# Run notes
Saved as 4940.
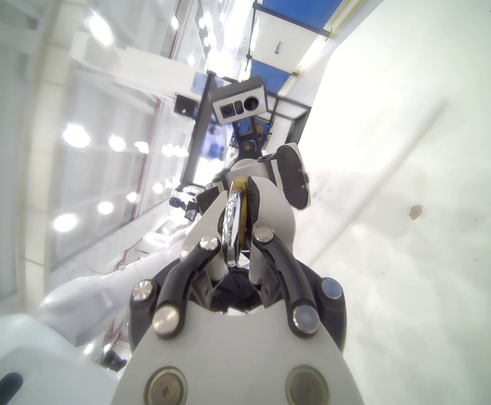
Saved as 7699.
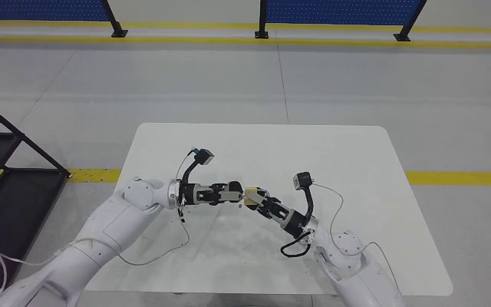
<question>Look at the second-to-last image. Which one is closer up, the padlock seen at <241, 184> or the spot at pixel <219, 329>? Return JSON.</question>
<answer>{"answer": "spot at pixel <219, 329>"}</answer>
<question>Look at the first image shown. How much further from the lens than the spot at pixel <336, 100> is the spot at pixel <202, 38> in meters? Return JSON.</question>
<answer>{"answer_m": 4.23}</answer>
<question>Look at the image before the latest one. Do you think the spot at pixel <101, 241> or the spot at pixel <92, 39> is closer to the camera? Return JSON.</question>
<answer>{"answer": "spot at pixel <92, 39>"}</answer>
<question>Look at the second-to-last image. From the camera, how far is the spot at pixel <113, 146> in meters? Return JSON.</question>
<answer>{"answer_m": 4.10}</answer>
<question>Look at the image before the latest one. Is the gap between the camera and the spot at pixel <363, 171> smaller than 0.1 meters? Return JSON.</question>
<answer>{"answer": false}</answer>
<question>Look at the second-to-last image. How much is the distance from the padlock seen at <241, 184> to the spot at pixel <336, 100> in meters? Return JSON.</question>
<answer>{"answer_m": 0.38}</answer>
